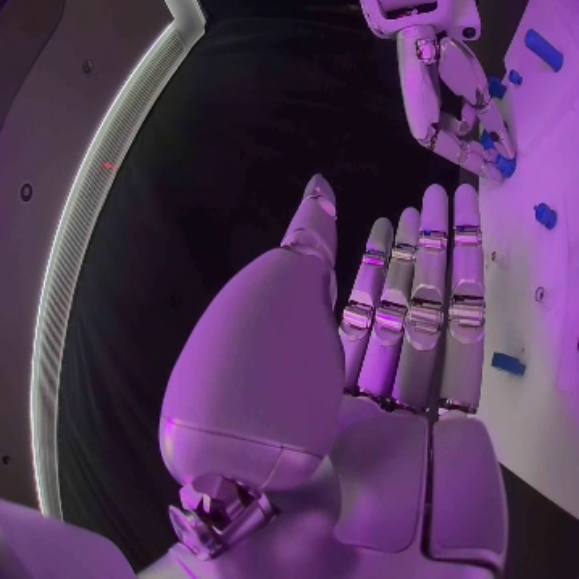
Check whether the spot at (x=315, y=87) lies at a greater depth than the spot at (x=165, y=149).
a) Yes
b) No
b
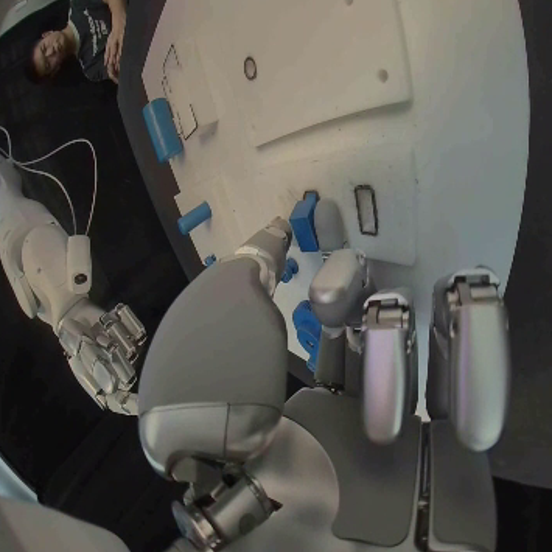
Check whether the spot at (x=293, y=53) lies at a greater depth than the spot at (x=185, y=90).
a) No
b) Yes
a
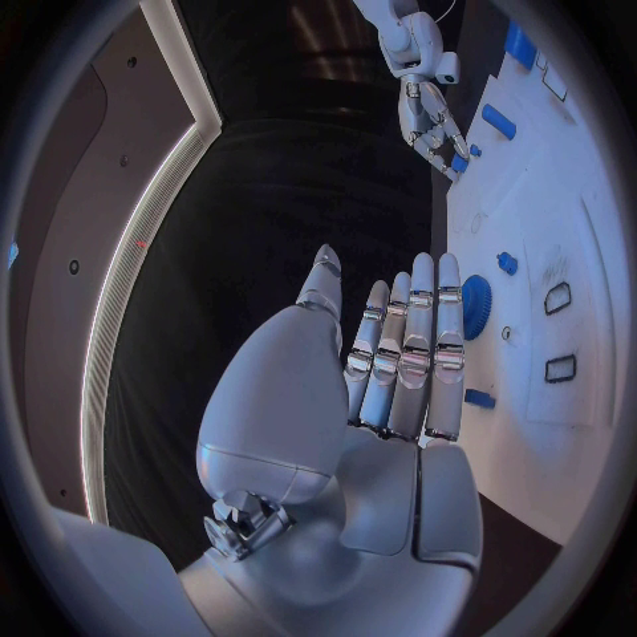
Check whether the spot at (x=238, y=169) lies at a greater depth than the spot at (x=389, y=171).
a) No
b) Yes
b
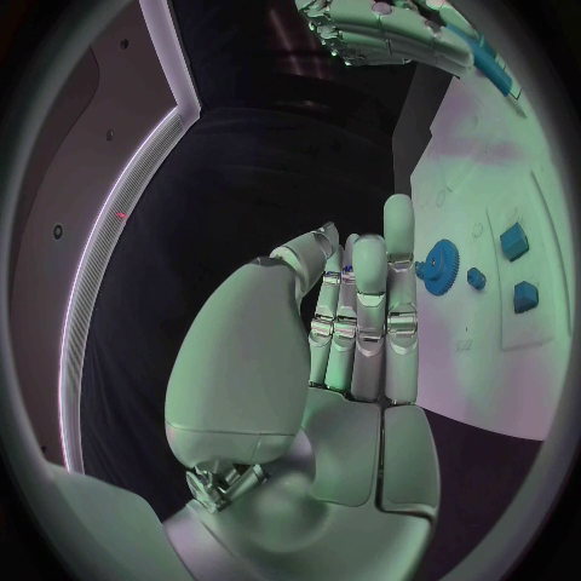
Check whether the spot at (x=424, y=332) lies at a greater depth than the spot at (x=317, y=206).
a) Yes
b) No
b
